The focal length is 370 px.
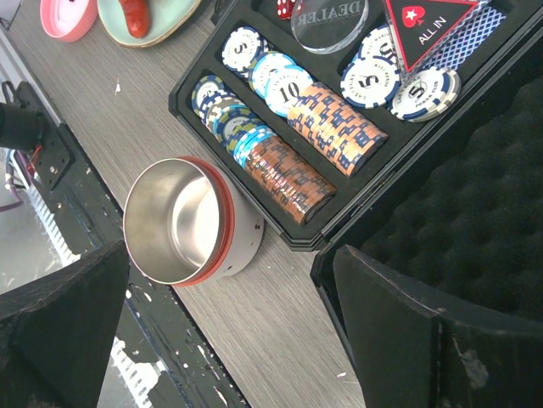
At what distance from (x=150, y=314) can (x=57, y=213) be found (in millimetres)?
220

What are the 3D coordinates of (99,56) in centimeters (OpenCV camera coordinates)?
(-23.8, -20.4, 48.9)

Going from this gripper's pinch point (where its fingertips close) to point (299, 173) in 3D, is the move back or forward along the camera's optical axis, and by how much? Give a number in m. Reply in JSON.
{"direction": "forward", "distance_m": 0.128}

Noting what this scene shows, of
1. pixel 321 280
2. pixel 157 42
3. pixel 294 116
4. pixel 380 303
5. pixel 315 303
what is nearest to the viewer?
pixel 380 303

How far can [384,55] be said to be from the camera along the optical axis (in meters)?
0.271

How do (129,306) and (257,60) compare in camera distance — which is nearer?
(257,60)

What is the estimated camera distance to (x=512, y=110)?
0.759 feet

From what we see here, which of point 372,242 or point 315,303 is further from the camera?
point 315,303

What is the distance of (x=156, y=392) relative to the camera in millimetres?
399

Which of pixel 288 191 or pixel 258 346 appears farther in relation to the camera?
pixel 258 346

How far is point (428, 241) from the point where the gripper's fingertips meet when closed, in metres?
0.141

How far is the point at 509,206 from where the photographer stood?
208 millimetres

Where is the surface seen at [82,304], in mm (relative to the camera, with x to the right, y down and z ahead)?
(-54, 29, 99)

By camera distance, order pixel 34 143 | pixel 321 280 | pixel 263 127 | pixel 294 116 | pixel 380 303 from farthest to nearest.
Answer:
pixel 34 143 → pixel 263 127 → pixel 294 116 → pixel 321 280 → pixel 380 303

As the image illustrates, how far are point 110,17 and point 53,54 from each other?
0.517 feet

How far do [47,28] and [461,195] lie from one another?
59.6cm

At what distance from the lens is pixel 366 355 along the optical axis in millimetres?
115

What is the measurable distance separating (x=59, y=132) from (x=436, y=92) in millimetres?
495

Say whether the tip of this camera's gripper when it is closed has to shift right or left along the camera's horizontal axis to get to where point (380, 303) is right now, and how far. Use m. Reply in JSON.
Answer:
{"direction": "right", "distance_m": 0.047}

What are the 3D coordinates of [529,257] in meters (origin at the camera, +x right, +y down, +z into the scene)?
(0.125, 0.026, 0.190)

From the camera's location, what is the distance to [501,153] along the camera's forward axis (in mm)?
226

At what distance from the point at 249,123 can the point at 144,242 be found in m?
0.154

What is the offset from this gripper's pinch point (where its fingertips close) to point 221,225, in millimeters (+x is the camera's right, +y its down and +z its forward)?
(-23, -2, 145)

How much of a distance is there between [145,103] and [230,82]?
0.168 m

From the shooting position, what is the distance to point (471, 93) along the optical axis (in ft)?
0.793

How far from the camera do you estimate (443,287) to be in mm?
213

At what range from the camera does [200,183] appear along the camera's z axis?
0.369m
